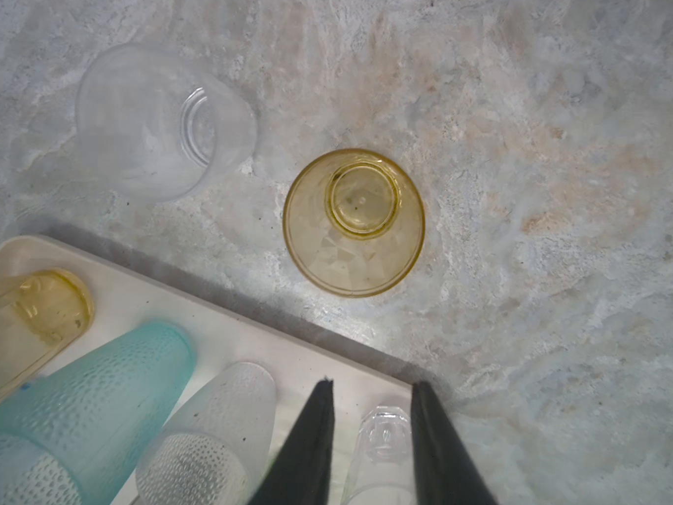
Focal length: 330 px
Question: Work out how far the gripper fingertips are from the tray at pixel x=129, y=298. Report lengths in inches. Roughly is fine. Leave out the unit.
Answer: 11

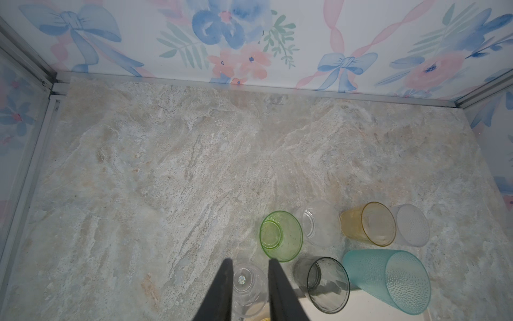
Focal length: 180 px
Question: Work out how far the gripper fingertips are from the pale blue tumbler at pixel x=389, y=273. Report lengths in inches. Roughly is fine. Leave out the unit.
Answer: 11

